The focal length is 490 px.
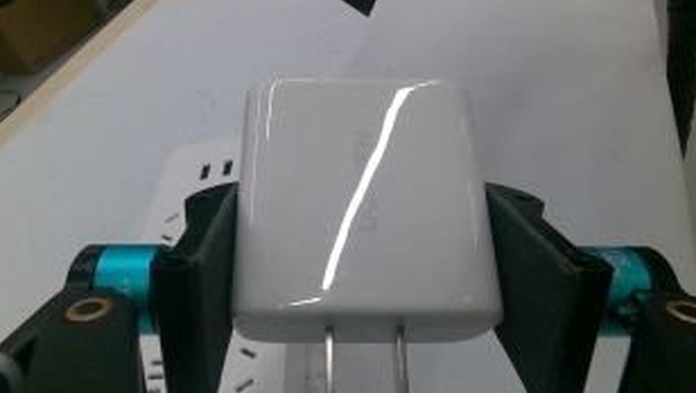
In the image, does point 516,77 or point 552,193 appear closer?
point 552,193

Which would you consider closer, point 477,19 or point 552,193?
point 552,193

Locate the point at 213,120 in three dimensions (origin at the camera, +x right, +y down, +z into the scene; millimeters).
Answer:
(-103, -57, 370)

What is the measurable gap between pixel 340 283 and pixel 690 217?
22.3 centimetres

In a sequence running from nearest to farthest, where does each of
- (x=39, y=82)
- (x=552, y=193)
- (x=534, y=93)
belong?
(x=552, y=193) < (x=534, y=93) < (x=39, y=82)

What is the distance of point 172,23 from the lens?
20.50 inches

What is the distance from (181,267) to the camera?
0.201 feet

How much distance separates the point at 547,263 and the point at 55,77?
560 millimetres

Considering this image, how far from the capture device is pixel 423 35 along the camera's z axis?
392 millimetres

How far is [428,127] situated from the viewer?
0.086 meters

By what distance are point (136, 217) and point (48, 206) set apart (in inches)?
3.36

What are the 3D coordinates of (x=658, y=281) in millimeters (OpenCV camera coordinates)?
(43, 12, 70)

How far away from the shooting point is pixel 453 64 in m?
0.356

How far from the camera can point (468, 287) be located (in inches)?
2.95

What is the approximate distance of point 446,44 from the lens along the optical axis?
1.231 feet

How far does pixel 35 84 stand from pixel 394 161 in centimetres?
246.0

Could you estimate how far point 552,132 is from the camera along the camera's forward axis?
0.288 metres

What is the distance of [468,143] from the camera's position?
8.6 cm

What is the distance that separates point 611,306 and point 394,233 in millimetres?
31

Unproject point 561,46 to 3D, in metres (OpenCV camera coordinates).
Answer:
(0.142, -0.100, 0.343)

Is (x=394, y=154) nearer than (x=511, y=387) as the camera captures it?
Yes

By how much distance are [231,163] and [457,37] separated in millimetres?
204

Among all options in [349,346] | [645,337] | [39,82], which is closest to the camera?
[645,337]
